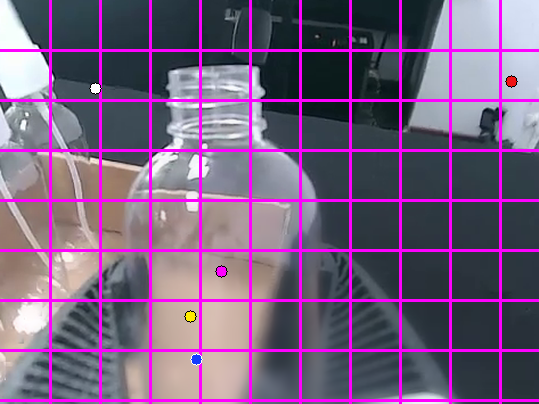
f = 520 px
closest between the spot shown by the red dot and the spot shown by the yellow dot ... The spot shown by the yellow dot
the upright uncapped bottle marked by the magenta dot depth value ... 4.3 inches
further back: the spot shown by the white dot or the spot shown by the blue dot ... The spot shown by the white dot
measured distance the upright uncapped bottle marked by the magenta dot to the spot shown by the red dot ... 59.4 inches
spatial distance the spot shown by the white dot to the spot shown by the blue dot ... 16.2 inches
